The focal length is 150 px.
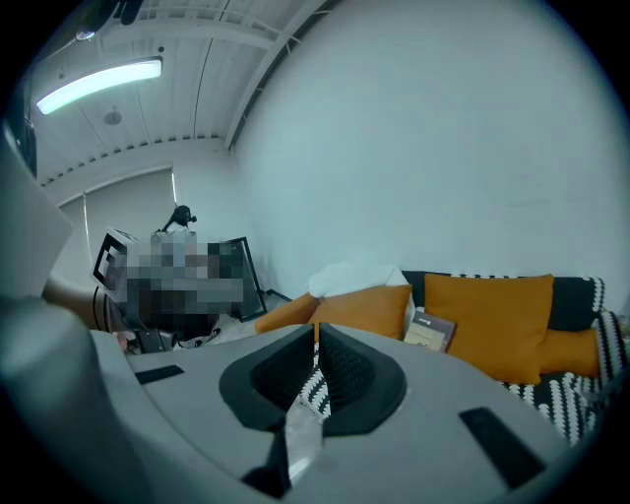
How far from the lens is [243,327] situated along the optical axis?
1.68 m

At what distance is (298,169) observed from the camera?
1151mm

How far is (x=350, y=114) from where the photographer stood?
688 millimetres

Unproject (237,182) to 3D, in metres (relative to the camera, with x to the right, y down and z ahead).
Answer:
(-1.355, -1.178, 2.267)

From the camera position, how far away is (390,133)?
585 mm

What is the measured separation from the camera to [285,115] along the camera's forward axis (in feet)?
3.50

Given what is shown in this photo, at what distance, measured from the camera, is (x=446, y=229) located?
53.4cm

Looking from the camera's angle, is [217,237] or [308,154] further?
[217,237]

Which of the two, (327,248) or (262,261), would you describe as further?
(262,261)

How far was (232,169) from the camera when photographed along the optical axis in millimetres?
2208

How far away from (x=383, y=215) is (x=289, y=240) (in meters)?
1.02

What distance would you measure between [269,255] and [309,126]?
65.62 inches

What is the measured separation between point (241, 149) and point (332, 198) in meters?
2.03

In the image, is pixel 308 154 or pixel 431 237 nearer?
pixel 431 237

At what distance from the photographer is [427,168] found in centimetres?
52.2

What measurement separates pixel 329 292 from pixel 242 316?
1500 mm

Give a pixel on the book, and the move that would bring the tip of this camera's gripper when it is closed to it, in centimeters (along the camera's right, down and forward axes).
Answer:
[430, 331], offset (42.1, 23.9, 31.4)

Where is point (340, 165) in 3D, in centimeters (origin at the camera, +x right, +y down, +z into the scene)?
(15.2, -53.9, 86.3)
